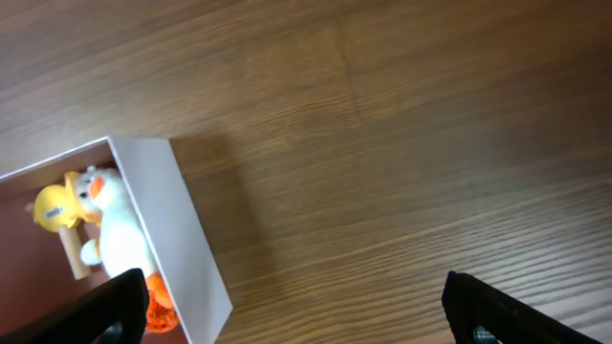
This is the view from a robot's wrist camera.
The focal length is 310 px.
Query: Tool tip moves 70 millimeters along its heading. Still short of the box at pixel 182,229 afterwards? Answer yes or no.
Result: Yes.
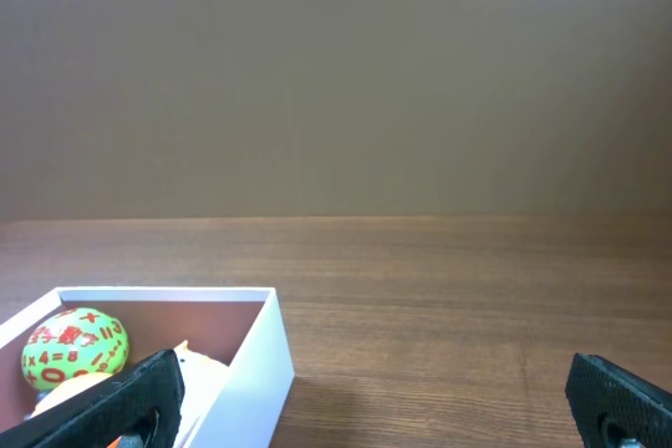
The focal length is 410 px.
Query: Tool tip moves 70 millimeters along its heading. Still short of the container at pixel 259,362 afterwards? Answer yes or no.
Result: Yes.
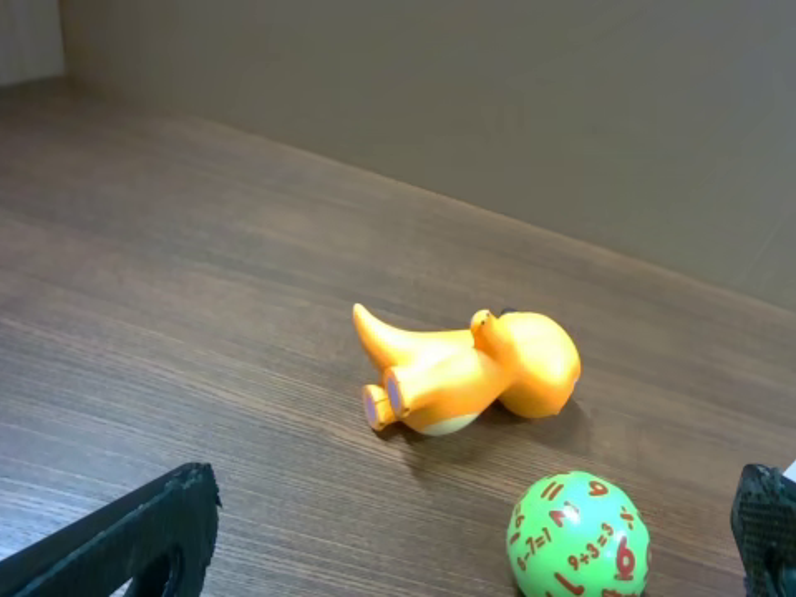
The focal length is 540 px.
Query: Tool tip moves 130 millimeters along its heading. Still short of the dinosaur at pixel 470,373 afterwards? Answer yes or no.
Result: Yes.
